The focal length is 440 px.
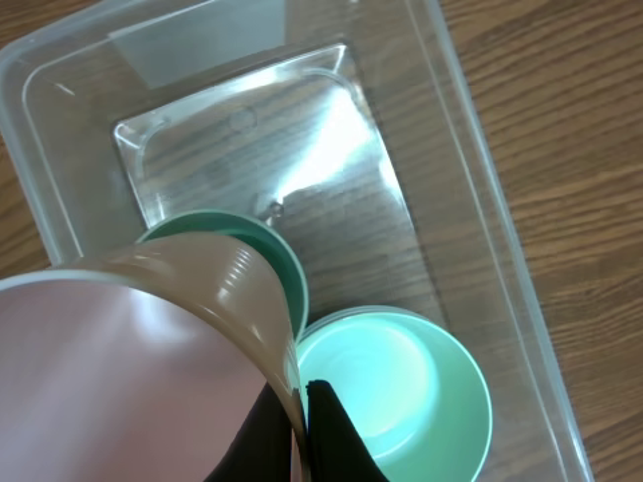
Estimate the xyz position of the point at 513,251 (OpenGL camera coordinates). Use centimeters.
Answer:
(8.1, -0.4, -18.8)

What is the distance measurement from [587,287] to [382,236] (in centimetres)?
14.5

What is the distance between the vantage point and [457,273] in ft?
0.952

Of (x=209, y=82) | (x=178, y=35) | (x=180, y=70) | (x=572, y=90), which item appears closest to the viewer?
(x=178, y=35)

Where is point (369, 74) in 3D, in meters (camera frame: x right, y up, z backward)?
(0.030, 0.106, -0.279)

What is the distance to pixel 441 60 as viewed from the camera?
0.602 feet

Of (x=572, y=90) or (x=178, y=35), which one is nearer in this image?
(x=178, y=35)

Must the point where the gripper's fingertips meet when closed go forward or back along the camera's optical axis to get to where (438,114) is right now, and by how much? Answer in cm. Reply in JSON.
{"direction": "forward", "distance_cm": 9.9}

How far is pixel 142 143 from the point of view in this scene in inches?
10.48

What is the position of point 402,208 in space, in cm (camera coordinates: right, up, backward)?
(5.2, 2.1, -28.4)

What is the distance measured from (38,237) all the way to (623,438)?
0.414 metres

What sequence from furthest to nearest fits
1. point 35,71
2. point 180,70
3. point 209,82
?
point 209,82, point 180,70, point 35,71

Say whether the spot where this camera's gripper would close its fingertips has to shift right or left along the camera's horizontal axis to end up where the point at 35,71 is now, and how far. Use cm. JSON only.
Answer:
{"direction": "left", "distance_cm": 11.2}

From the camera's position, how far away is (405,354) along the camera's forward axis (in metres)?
0.267

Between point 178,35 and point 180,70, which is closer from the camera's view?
point 178,35

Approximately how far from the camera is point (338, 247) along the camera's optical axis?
0.924 feet

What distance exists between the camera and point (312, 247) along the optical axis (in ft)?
0.919

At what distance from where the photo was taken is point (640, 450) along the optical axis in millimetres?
309

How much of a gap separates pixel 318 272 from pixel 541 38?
0.690 feet

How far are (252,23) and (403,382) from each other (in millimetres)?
221

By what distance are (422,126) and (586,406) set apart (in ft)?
0.726

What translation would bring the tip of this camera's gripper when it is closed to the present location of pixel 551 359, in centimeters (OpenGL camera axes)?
(10.6, -1.8, -9.9)

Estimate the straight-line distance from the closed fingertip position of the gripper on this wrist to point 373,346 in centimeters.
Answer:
17.7

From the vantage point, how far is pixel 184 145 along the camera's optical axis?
269 mm

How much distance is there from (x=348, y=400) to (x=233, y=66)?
0.710 ft

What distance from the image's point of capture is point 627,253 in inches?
11.83

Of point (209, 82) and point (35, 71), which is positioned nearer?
point (35, 71)
